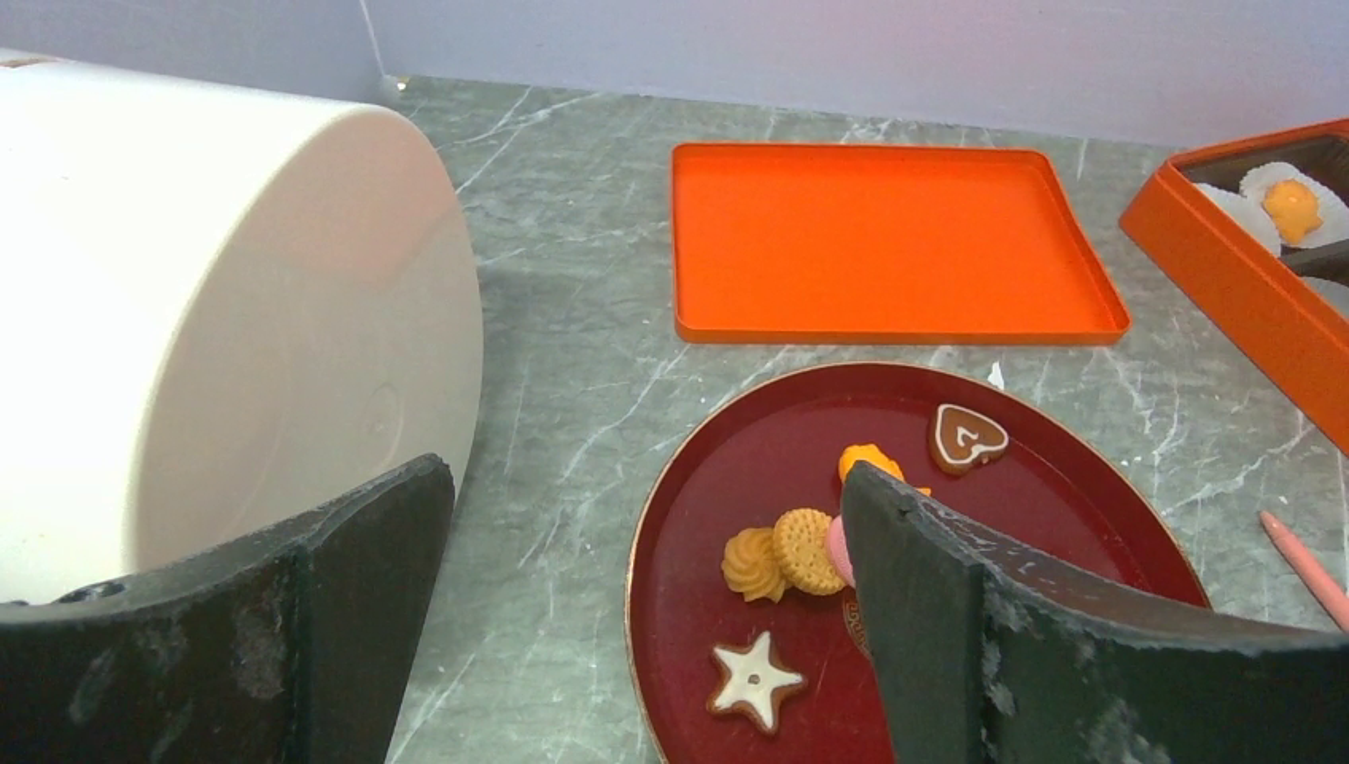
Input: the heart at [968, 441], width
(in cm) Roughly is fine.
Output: 4cm
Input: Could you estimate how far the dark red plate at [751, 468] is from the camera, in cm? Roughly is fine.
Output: I'd say 41cm.
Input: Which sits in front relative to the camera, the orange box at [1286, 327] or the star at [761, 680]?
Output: The closer one is the star.
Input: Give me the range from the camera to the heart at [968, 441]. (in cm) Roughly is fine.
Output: It's roughly 42cm from the lens.
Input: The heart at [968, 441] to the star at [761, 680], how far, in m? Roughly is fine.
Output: About 0.19m.
